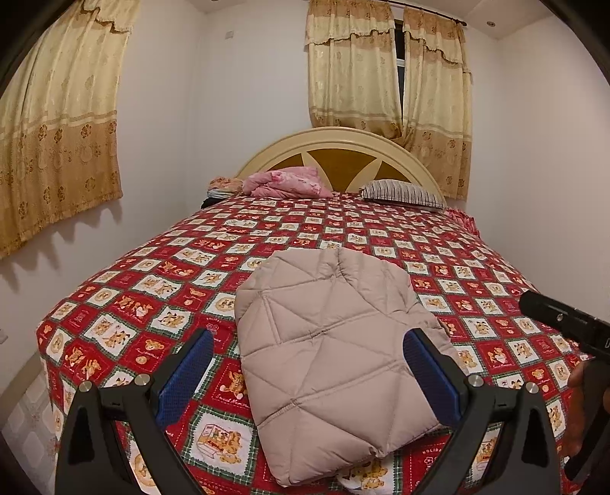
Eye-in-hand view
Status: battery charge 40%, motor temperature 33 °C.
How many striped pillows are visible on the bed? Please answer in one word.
One
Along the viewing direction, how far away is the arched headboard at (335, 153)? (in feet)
6
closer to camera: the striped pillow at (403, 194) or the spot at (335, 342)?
spot at (335, 342)
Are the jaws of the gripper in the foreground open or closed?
The jaws of the gripper are open.
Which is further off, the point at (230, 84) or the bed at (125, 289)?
point at (230, 84)
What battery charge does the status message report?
The status message reports a battery charge of 40%.
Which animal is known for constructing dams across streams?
The beaver
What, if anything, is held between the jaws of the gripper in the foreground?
The gripper is not holding anything between its jaws.
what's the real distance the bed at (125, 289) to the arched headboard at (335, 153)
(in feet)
6
